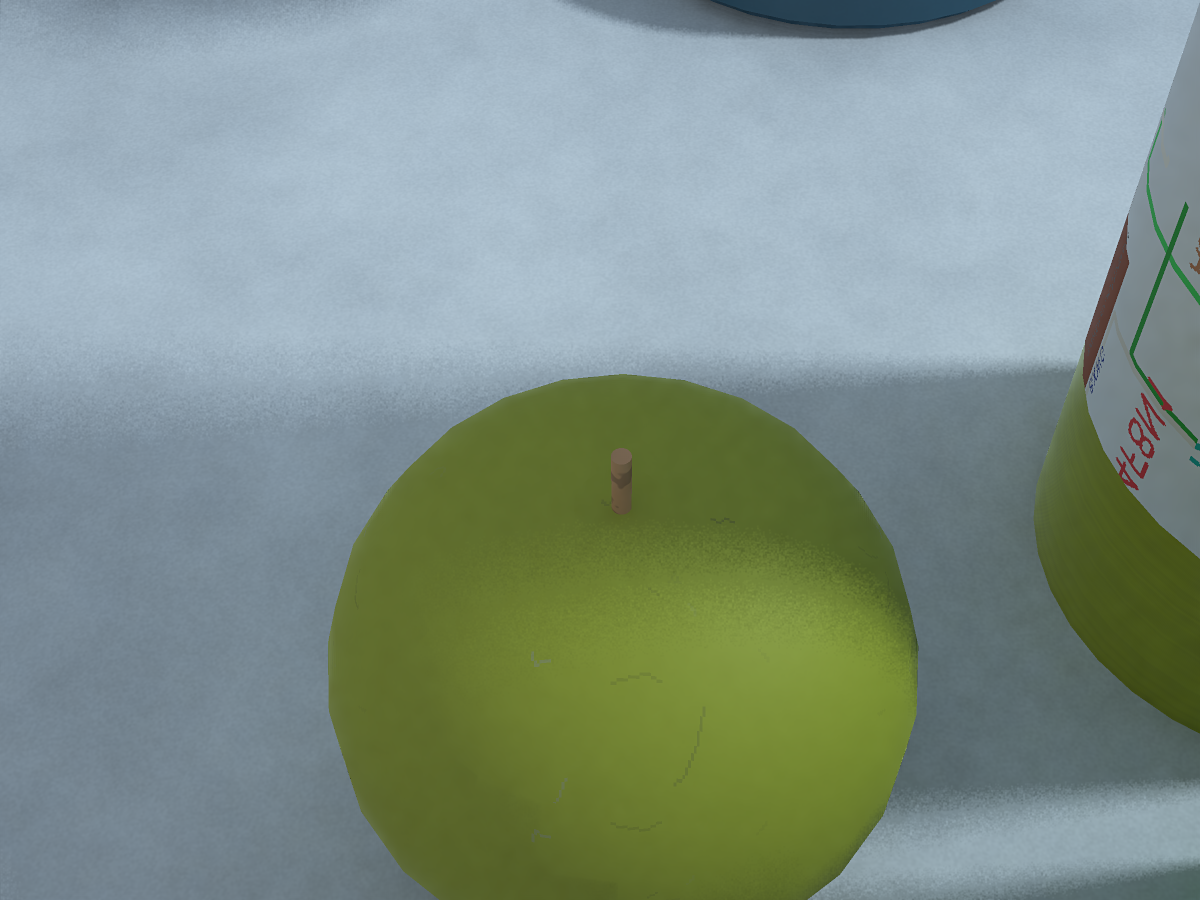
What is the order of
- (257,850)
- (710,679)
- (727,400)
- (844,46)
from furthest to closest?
(844,46) > (257,850) > (727,400) > (710,679)

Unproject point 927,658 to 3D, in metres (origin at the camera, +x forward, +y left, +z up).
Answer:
(0.273, -0.056, -0.036)

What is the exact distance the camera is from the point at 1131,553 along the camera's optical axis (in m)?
0.250

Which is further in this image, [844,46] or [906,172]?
[844,46]

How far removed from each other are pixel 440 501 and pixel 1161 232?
0.105m

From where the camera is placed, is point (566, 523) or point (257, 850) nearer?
point (566, 523)

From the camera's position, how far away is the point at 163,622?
0.279 metres

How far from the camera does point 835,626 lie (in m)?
0.199

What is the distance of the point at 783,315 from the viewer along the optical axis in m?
0.322

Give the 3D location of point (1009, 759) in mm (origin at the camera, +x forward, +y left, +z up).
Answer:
(261, -67, -50)

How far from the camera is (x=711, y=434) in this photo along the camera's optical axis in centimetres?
20.9

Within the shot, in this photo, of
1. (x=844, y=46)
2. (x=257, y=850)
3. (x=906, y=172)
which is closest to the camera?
(x=257, y=850)

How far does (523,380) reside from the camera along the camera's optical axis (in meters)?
0.312

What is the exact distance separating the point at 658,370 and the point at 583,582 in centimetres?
12.5

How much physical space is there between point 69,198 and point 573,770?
0.698 ft

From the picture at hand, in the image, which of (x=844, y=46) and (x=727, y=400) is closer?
(x=727, y=400)

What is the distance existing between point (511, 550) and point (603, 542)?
1.1 centimetres

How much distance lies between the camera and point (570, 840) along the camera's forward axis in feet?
0.629

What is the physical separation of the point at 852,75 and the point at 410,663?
0.219 metres

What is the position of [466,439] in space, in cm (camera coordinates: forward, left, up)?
(21.5, 1.8, 0.1)

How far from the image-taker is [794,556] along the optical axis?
19.9cm

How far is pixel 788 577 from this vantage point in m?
0.197

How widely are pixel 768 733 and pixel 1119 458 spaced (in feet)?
0.282
